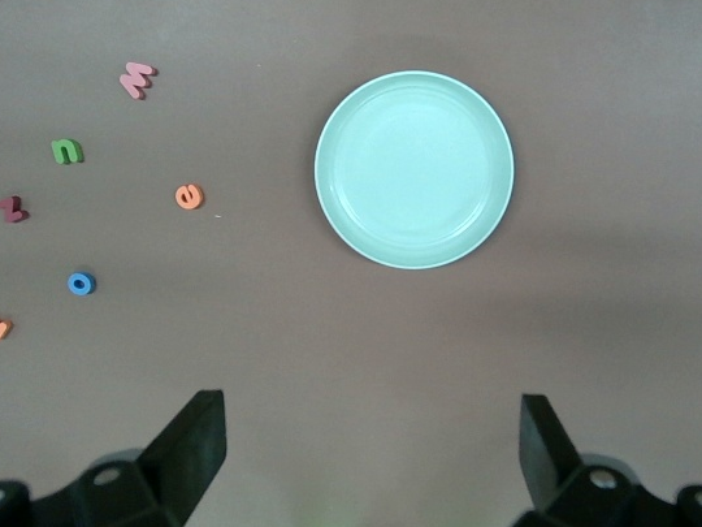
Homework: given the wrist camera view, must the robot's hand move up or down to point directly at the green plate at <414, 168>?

up

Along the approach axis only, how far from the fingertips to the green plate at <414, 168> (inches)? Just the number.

14.5

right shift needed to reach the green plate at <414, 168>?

Yep.

